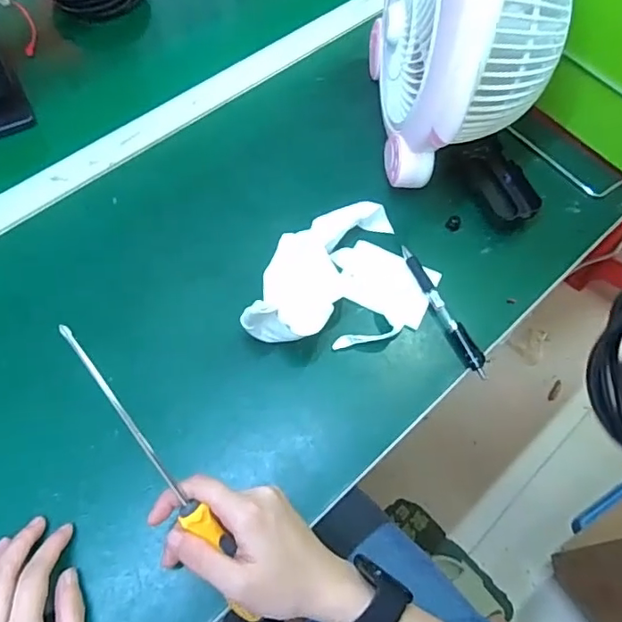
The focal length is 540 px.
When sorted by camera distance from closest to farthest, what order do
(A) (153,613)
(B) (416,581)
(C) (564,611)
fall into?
(A) (153,613)
(B) (416,581)
(C) (564,611)

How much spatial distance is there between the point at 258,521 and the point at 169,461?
0.101 metres

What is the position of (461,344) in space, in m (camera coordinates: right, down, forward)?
(0.134, 0.029, 0.482)

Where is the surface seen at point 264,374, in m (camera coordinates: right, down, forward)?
(-0.041, 0.055, 0.473)

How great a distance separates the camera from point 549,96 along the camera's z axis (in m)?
0.598

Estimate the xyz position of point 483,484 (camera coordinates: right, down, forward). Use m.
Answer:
(0.347, 0.349, 1.102)

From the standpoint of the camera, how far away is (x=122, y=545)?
1.313ft

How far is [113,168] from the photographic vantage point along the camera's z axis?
552mm

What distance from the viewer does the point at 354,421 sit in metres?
0.460

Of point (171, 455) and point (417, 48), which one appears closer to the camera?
point (171, 455)

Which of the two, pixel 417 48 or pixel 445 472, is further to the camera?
pixel 445 472

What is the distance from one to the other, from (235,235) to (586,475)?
0.844 metres

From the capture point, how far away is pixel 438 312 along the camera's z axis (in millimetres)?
496

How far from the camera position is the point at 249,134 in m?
0.594

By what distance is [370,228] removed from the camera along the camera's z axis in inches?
21.22

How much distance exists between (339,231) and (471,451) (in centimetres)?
76.9

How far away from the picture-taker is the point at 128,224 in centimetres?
52.6

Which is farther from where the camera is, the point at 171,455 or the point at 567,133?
the point at 567,133

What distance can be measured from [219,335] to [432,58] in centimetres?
29.6

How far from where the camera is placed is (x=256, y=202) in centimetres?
55.7

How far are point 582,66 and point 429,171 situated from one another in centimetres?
20.1

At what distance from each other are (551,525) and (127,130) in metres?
0.994

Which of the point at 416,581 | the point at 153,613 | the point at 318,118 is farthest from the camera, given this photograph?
the point at 318,118
